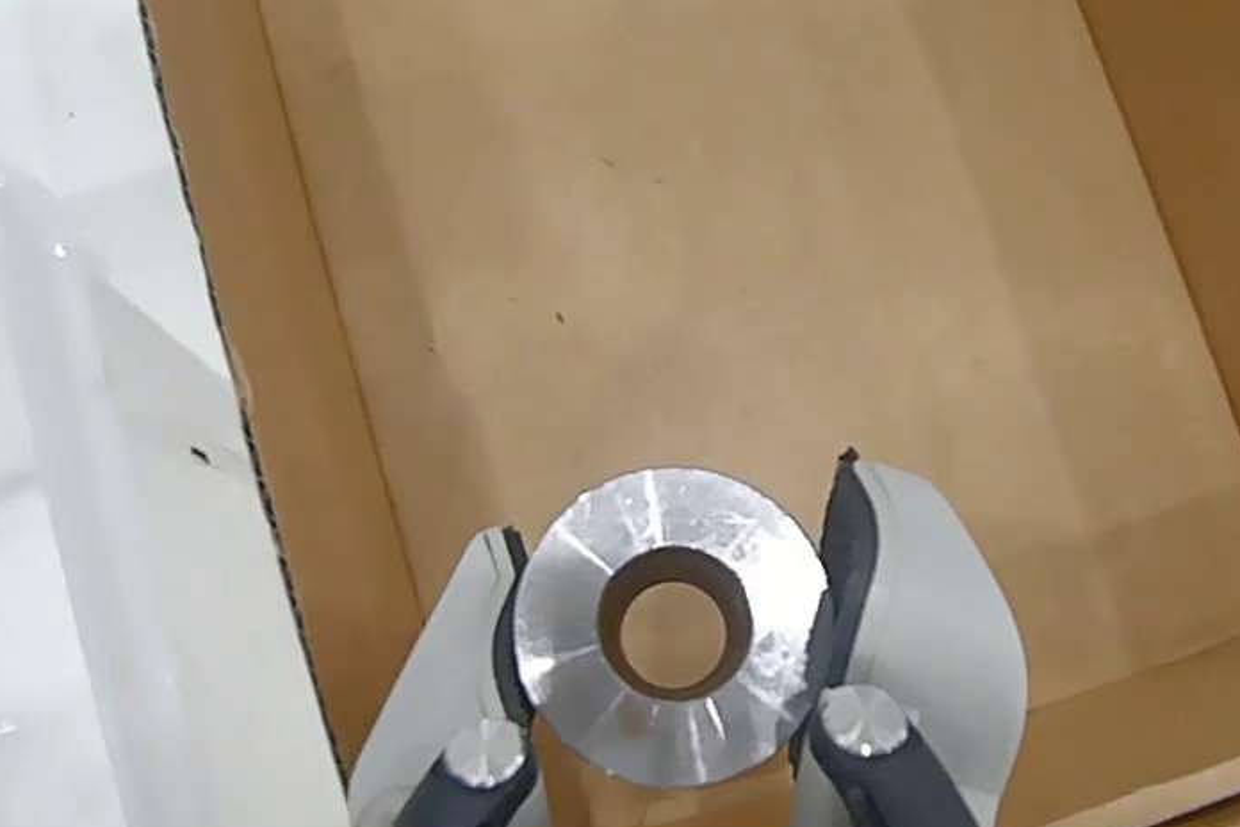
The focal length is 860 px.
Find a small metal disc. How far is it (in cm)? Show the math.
Location: (711, 532)
Edge pixels: (644, 782), (686, 470)
Span in pixels = √((686 - 644)² + (782 - 470)²) = 315 px
Actual span ≈ 4.0 cm
Depth = focal length · actual span / span in pixels = 860 · 4.0 / 315 = 10.9 cm
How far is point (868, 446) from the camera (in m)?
0.203
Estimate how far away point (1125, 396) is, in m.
0.204
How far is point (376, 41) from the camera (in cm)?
20.9
